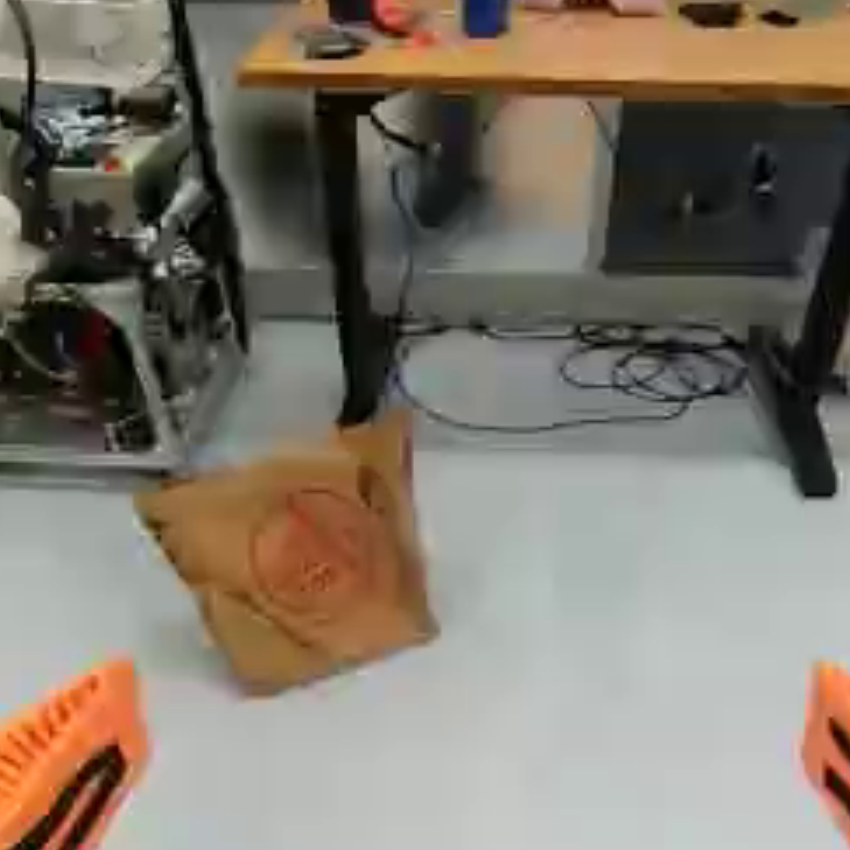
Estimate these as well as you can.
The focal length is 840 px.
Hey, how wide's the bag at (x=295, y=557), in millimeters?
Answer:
approximately 303 mm
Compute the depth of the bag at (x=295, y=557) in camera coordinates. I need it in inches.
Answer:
approximately 44.8 in
